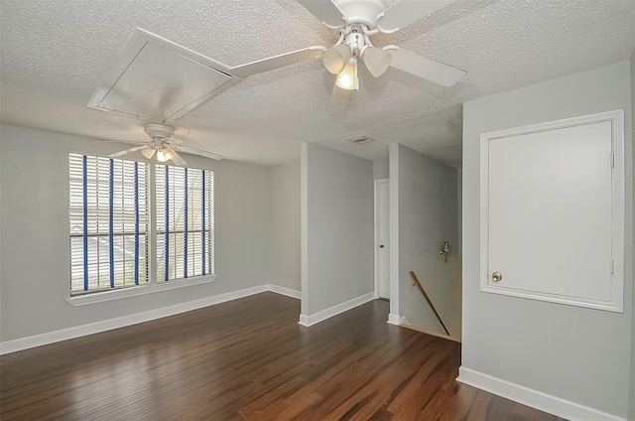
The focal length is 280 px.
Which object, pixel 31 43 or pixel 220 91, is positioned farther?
pixel 220 91

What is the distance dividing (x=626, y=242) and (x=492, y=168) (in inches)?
37.4

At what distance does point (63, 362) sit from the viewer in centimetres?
284

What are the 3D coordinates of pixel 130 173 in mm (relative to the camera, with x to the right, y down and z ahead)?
(-2634, -524, 3908)

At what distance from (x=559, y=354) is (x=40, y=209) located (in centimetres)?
527

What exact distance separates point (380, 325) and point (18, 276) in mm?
4321

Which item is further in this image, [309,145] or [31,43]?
[309,145]

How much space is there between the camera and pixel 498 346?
229 cm

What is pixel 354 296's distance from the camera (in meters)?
4.59

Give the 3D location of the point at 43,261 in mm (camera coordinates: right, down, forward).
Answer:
(-3198, 596, 3234)

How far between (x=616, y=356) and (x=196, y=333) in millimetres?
4002

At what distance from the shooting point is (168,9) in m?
1.33

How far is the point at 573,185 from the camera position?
2.01 m

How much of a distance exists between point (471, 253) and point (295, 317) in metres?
2.66

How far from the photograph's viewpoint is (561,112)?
2.06 metres

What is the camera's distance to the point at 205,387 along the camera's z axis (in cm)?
243

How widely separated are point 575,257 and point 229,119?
10.4ft

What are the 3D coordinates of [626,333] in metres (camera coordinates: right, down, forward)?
(2.05, 0.81, 1.84)

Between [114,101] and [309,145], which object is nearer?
[114,101]

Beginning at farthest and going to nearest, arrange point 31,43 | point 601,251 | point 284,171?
point 284,171, point 601,251, point 31,43

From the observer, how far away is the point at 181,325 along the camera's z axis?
3.84m

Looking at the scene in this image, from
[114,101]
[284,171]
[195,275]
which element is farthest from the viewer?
[284,171]

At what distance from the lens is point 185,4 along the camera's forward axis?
1299 mm
